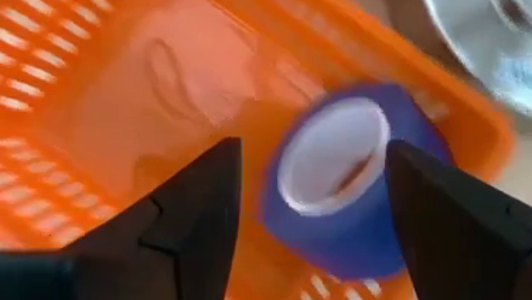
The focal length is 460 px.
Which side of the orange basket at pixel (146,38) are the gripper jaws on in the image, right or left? right
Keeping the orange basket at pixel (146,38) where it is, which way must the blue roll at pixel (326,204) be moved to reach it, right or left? left
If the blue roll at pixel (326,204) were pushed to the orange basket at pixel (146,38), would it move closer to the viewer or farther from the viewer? farther
